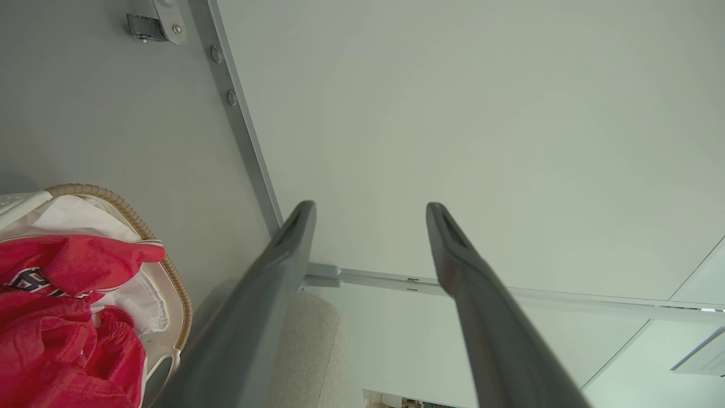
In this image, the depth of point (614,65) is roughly 45 centimeters.
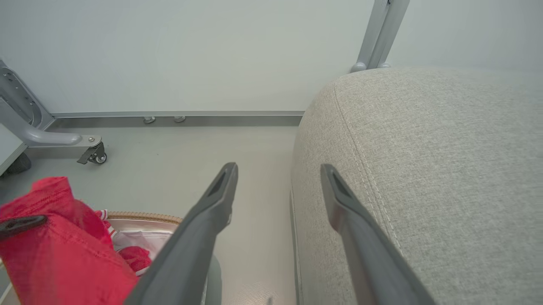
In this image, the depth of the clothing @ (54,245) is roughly 20 centimeters.
